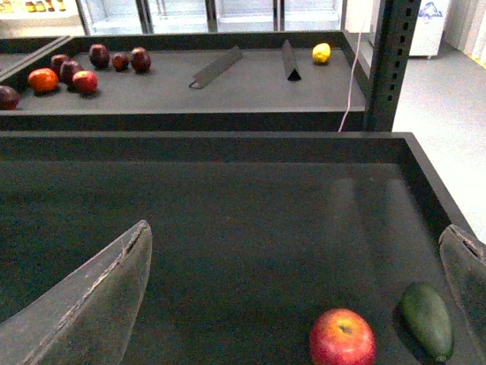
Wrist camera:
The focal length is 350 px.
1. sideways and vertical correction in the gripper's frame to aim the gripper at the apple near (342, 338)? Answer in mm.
80 right; 319 down
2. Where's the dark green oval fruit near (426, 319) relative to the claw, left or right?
right
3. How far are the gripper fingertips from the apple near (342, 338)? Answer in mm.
371
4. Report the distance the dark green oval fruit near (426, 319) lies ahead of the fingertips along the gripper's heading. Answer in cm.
21.0
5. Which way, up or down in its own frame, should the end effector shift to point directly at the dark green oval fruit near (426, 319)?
down
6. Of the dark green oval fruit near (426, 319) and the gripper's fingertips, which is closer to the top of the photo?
the gripper's fingertips
